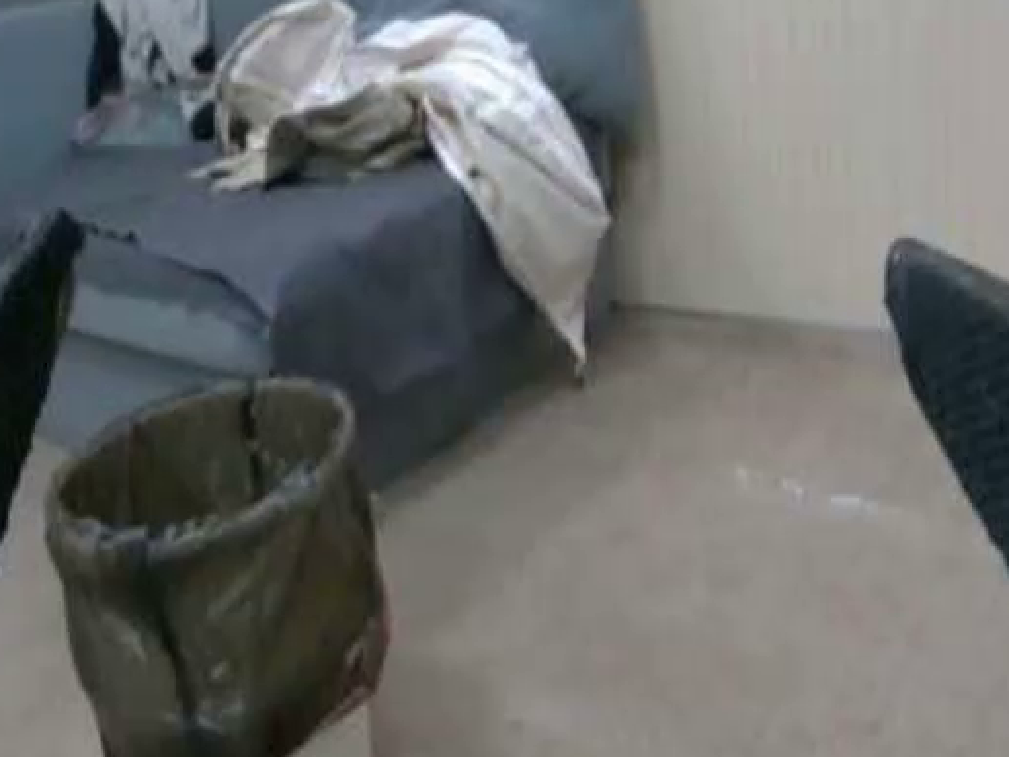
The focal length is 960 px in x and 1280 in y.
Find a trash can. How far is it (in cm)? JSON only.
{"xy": [227, 629], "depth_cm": 64.4}
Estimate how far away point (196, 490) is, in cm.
85.0
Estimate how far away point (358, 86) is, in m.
1.459
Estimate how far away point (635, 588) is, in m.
0.983
